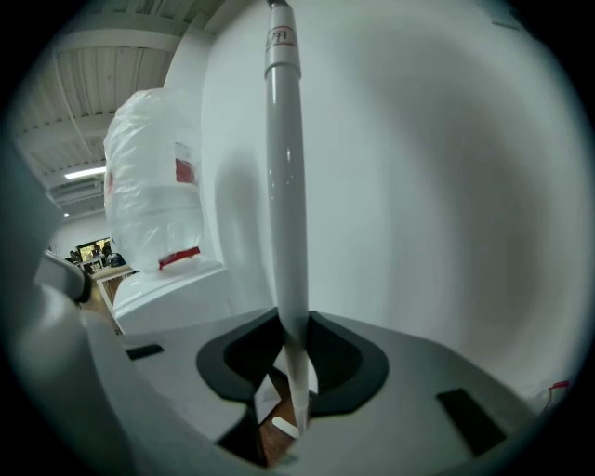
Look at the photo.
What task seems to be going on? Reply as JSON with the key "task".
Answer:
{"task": "handling a long white stick-like object with the gripper"}
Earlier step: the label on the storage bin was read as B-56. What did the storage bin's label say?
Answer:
The storage bin's label said B-56.
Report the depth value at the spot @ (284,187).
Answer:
The estimated depth of the spot @ (284,187) from the camera is 77mm.
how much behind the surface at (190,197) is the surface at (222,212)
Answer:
Relative to the camera, the surface at (222,212) is deeper than the surface at (190,197) by 247mm.
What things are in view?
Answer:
In view are a long white stick-like object, gripper jaws with black pads, a large item wrapped in clear plastic, a white wall, a ceiling light and a lit screen in the background.
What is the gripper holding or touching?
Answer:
The gripper seems to be holding a long, thin white stick-like object with red markings near one end.
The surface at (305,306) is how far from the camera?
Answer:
From the lens, the surface at (305,306) is about 87mm away.
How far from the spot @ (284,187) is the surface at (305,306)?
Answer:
Straight-line distance, the surface at (305,306) to the spot @ (284,187): 76mm.
